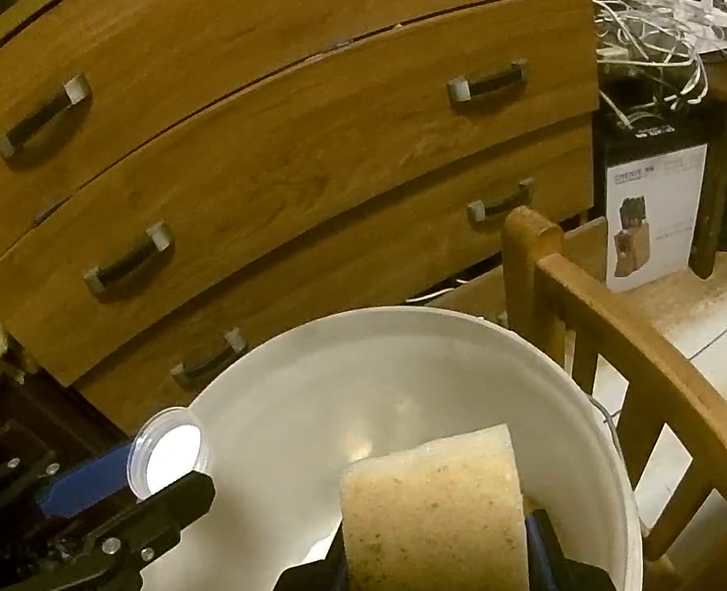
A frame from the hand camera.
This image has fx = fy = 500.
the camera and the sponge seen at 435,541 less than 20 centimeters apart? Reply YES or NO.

YES

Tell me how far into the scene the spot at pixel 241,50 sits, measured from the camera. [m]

The depth is 0.426 meters.

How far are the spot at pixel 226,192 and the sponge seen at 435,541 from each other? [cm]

~46.0 centimeters

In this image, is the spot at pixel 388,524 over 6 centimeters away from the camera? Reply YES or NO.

YES

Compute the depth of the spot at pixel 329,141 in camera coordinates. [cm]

It's about 50.7 centimeters away.

